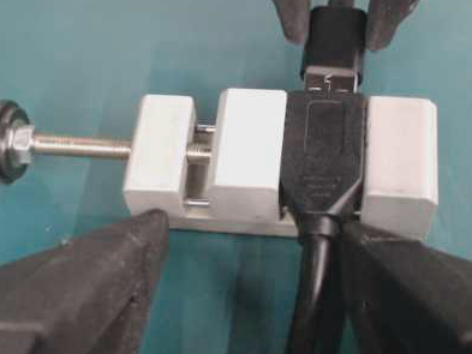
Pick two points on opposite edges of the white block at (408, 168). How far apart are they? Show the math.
True span ≈ 1.4 cm
Opposite edges: (365, 165), (437, 170)
Span in pixels = √((437 − 365)² + (170 − 165)²) = 72 px
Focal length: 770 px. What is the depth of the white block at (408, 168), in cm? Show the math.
Depth = focal length × true span / span in pixels = 770 × 1.4 / 72 = 15.0 cm
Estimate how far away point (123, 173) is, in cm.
16.6
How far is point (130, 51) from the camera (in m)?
0.18
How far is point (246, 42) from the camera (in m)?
0.18
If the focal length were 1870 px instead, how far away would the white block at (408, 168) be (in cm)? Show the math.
Depth = focal length × true span / span in pixels = 1870 × 1.4 / 72 = 36.4 cm
